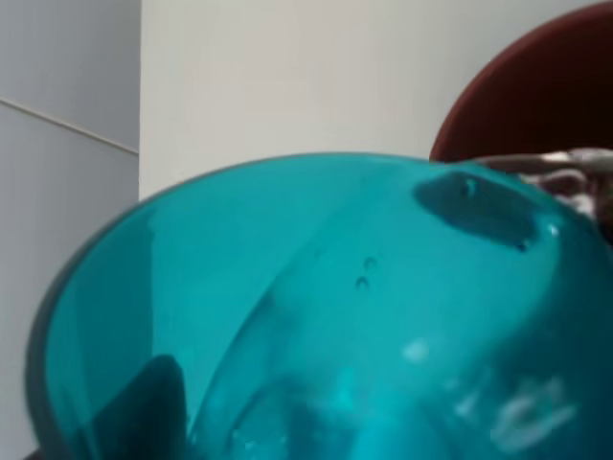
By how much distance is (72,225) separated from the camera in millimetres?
525

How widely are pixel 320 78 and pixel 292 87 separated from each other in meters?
0.023

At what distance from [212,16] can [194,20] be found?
2.4 cm

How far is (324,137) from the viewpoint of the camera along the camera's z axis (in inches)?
12.77

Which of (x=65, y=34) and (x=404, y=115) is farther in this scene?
(x=65, y=34)

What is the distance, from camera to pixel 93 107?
568mm

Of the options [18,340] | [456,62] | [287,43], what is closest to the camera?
[456,62]

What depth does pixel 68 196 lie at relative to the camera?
53.0cm

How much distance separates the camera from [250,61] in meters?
0.392

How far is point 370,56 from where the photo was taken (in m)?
0.311

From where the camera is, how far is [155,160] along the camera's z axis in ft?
1.505

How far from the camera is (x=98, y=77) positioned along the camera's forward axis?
0.579 m

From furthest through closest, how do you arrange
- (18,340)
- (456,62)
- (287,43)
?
(18,340) > (287,43) > (456,62)

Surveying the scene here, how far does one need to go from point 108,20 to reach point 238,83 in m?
0.284

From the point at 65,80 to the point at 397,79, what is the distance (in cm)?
38.1

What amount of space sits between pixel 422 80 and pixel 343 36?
0.070 metres

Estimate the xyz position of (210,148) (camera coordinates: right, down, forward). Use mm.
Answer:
(-66, -55, 406)

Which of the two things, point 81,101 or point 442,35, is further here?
point 81,101

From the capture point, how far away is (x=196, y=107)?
432mm

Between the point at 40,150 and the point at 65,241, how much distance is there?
8.3cm

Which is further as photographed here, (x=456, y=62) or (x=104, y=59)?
(x=104, y=59)

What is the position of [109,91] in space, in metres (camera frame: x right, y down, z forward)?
(-0.195, -0.135, 0.585)

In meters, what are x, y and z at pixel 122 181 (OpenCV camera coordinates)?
(-0.179, -0.044, 0.573)
